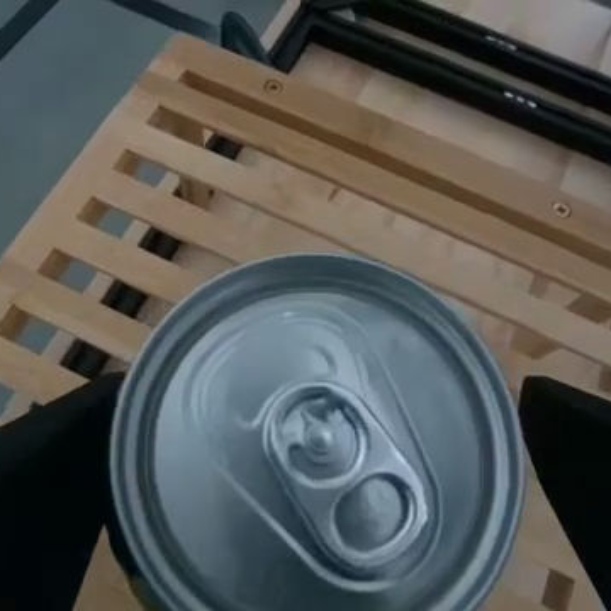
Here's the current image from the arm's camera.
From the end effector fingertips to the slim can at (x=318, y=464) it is 3.6 centimeters.
